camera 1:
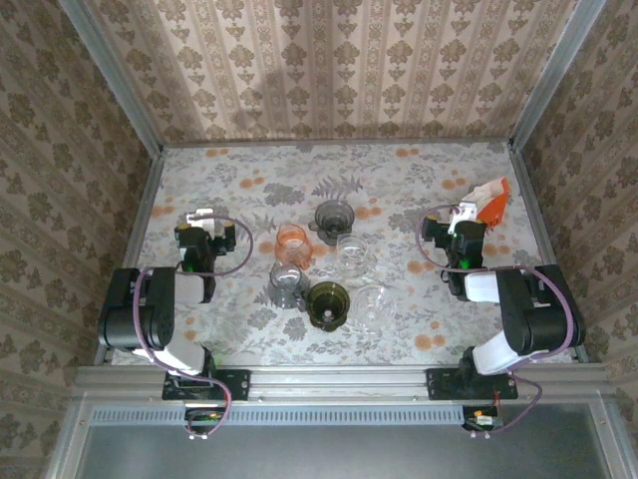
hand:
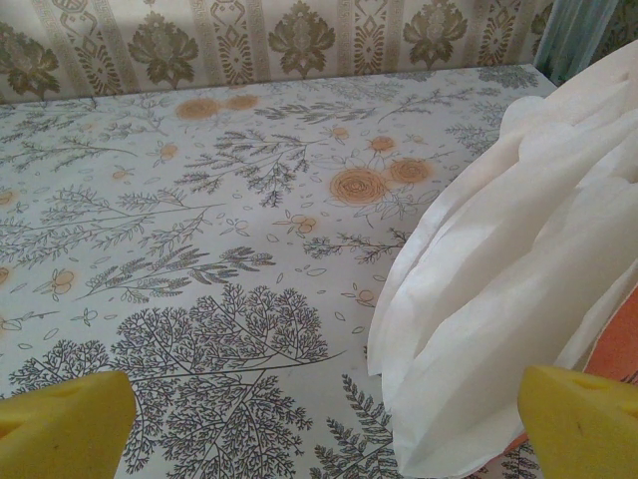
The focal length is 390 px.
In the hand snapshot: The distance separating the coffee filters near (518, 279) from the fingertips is 0.07m.
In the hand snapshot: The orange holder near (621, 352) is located 0.09m from the end effector's fingertips.
